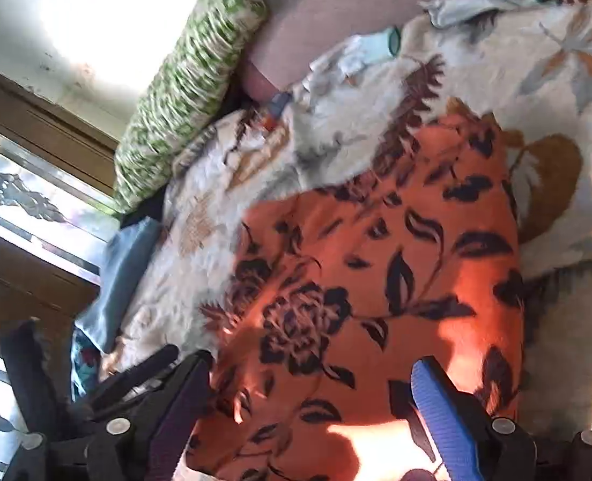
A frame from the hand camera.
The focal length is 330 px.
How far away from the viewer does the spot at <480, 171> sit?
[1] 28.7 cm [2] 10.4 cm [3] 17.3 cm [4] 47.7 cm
3
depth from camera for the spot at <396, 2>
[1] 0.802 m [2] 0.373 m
2
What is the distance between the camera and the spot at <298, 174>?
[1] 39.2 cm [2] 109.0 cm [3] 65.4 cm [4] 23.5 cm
1
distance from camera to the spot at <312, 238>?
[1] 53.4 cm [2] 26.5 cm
2
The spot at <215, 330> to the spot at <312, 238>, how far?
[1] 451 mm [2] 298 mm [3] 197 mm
3
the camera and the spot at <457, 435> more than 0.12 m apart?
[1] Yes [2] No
2
